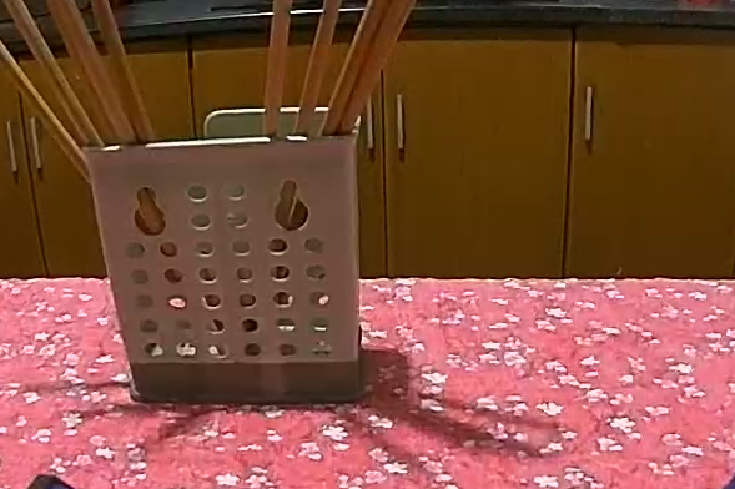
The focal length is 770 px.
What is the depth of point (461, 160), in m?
1.537
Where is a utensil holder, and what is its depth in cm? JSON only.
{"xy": [228, 242], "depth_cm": 36.5}
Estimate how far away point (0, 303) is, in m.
0.512
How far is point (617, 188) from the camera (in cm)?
157.4
